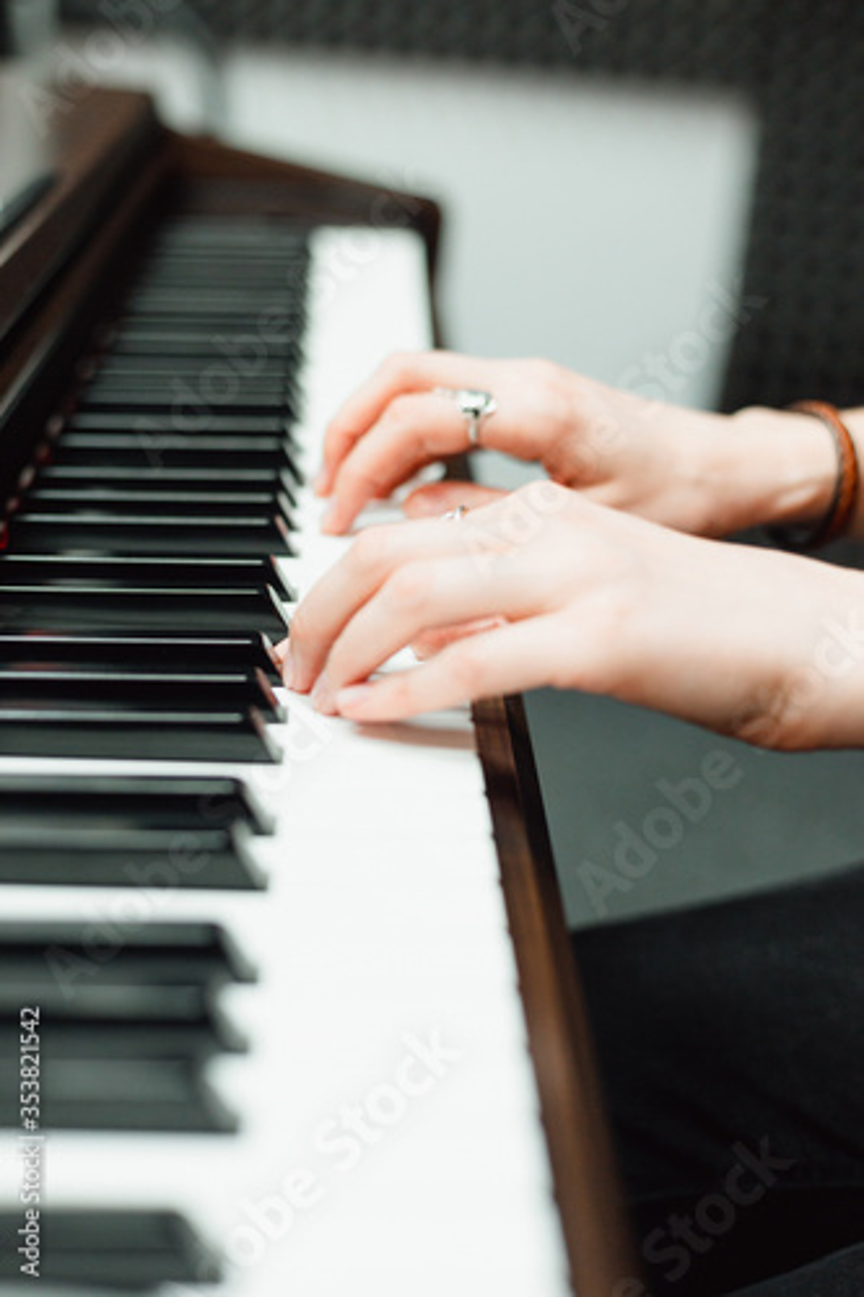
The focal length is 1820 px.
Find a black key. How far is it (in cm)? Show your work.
Position in the image: (154, 501)
Endpoints: (24, 501), (289, 504)
Size in pixels = √((289 − 24)² + (504 − 501)²) = 265 px
Actual size ≈ 9.0 cm
Depth = focal length × actual size ÷ size in pixels = 1820 × 9.0 ÷ 265 = 61.8 cm
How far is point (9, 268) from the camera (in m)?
0.647
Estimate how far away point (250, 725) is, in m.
0.516
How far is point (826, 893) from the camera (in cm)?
67.7
